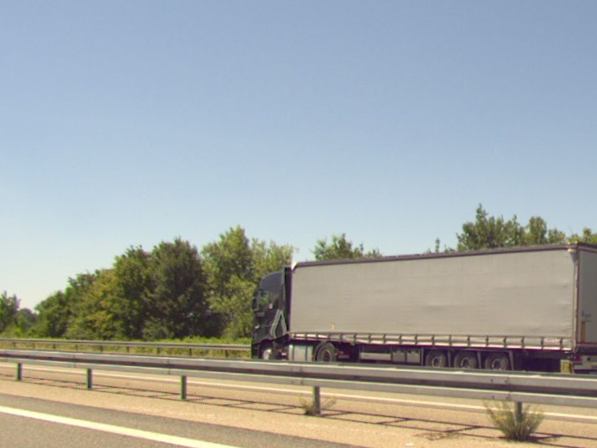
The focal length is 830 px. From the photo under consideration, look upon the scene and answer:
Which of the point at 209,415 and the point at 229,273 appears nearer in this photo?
the point at 209,415

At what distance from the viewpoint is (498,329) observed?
24607mm

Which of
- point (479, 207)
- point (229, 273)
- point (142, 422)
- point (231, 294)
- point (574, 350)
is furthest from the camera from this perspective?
point (231, 294)

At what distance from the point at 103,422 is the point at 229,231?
2131 inches

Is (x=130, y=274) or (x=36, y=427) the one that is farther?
(x=130, y=274)

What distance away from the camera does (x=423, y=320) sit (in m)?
27.0

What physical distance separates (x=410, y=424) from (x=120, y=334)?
61.2 metres

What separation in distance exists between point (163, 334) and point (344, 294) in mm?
35859

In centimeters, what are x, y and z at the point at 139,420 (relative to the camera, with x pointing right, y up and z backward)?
(-220, -273, -1238)

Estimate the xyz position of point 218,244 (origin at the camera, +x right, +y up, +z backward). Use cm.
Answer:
(-584, -160, -6640)

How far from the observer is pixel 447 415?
39.1 ft

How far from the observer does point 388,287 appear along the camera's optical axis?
94.2 ft

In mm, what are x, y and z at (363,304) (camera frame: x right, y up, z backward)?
(2290, -2781, -29791)

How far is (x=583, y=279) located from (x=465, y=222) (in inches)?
697

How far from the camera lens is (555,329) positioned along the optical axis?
896 inches

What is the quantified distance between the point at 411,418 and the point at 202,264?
55.6 metres

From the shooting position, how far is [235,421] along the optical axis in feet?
38.5

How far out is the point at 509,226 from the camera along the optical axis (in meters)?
39.6

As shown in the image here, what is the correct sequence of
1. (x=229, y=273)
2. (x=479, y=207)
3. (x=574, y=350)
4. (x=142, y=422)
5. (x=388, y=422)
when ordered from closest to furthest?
(x=388, y=422)
(x=142, y=422)
(x=574, y=350)
(x=479, y=207)
(x=229, y=273)

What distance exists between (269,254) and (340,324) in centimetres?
3358

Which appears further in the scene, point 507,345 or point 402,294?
point 402,294

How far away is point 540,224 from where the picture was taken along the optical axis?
40033mm

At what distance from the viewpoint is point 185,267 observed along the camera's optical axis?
6479 centimetres
